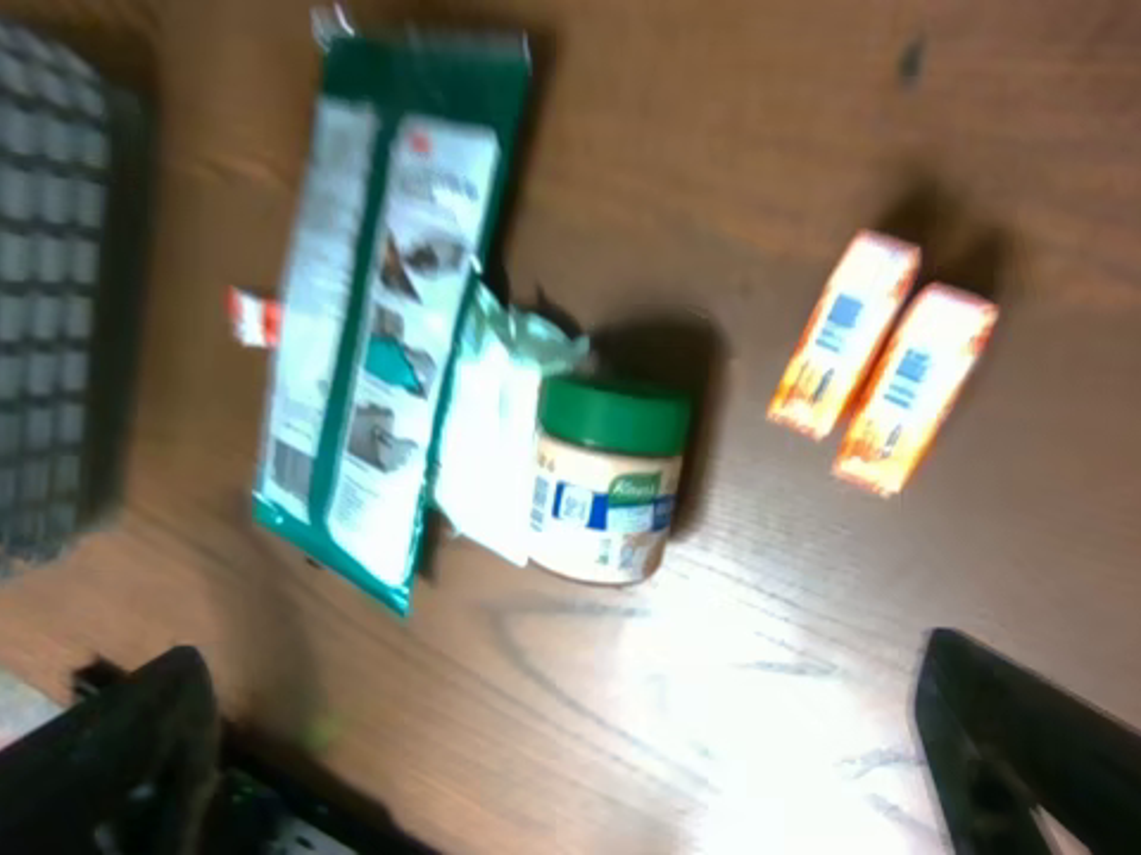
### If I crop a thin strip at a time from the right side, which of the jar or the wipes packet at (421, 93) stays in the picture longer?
the wipes packet

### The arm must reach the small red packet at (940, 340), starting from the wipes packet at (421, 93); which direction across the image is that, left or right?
right

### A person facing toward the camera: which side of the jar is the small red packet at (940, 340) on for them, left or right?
left

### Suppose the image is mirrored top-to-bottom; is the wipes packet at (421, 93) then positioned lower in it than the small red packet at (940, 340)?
yes

